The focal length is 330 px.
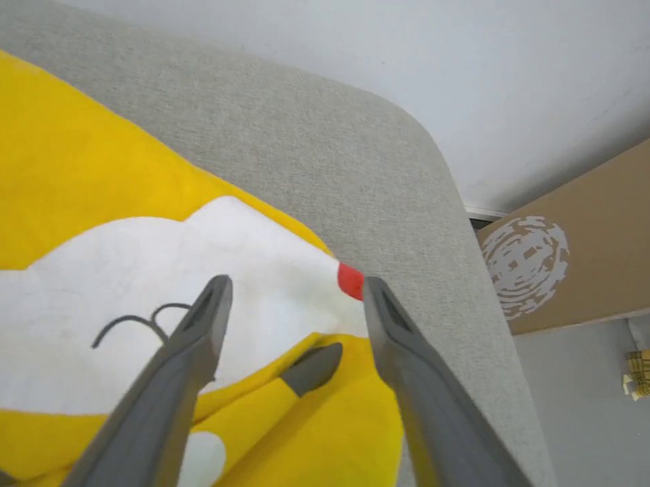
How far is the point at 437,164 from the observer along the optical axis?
321 mm

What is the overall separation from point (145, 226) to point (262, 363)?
8.4 cm

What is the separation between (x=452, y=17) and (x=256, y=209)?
1.105 feet

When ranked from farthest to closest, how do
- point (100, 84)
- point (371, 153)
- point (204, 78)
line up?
point (371, 153) → point (204, 78) → point (100, 84)

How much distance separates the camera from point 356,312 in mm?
180

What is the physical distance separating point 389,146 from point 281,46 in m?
0.184

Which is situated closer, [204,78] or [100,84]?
[100,84]

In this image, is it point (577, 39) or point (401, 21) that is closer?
point (401, 21)

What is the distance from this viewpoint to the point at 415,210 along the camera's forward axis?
0.263m

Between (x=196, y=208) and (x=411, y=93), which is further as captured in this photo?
(x=411, y=93)

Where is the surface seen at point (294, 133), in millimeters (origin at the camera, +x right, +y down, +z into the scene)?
(-22, -77, 234)

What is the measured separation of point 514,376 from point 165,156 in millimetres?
265

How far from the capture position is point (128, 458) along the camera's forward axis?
53 millimetres

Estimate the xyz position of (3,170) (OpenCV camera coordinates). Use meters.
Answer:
(-0.137, -0.032, 0.128)

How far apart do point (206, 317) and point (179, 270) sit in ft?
0.247

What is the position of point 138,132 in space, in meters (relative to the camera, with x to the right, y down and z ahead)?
(-0.096, -0.057, 0.163)

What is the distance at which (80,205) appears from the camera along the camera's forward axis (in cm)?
14.1

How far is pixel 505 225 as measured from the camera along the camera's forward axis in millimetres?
736

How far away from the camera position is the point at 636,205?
1.801ft

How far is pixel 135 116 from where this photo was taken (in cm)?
18.1

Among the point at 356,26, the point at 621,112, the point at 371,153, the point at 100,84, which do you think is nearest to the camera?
the point at 100,84

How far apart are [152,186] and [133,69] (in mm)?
97

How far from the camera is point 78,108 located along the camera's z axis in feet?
0.498
